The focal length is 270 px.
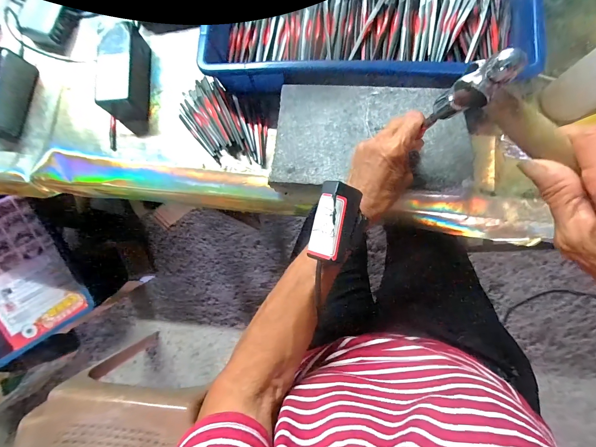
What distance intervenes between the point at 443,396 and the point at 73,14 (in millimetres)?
733

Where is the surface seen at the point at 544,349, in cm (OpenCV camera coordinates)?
(77.8, 39.9, 86.2)

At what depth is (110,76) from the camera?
1.258 feet

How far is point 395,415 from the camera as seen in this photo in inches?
8.49

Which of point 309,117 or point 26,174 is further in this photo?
point 26,174

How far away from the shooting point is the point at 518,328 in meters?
0.882

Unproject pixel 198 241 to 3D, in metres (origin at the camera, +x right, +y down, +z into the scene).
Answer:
(-0.345, 0.061, 0.944)

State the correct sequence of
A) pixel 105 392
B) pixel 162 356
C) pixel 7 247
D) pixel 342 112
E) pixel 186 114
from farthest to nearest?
pixel 162 356, pixel 7 247, pixel 105 392, pixel 186 114, pixel 342 112

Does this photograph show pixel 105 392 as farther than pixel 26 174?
Yes

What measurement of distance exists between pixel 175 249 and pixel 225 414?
2.694 ft

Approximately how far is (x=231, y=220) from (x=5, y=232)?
610 millimetres

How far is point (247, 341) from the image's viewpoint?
0.821ft

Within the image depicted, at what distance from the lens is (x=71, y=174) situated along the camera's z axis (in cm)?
43.5

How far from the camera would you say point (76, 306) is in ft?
2.580

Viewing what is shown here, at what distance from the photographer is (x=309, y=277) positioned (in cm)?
26.1

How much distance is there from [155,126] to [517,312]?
113.0 centimetres

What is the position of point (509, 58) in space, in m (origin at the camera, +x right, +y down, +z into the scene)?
(0.115, -0.090, 0.149)

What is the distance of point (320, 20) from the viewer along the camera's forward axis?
0.364 meters

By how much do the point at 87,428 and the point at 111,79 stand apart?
0.607m

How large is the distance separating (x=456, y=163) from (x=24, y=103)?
66.2 cm

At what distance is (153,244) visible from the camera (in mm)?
920

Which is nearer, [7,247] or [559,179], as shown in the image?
[559,179]

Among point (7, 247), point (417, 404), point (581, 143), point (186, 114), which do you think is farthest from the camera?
point (7, 247)
